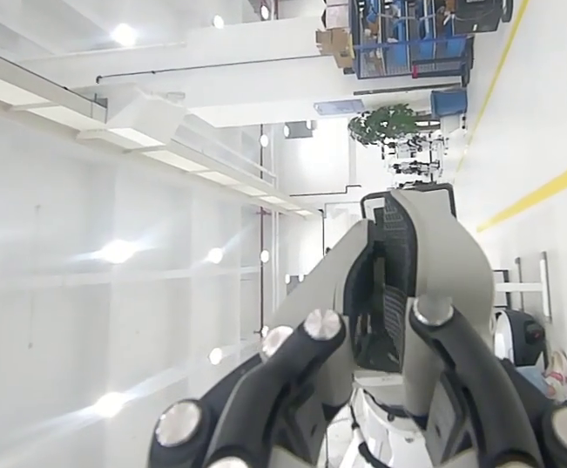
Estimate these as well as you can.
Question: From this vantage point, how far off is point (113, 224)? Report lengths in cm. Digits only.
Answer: 587.8

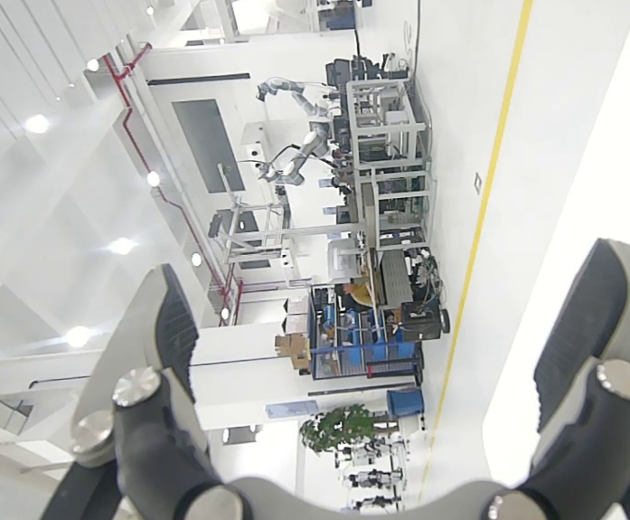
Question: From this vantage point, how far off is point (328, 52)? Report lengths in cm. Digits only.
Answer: 618.9

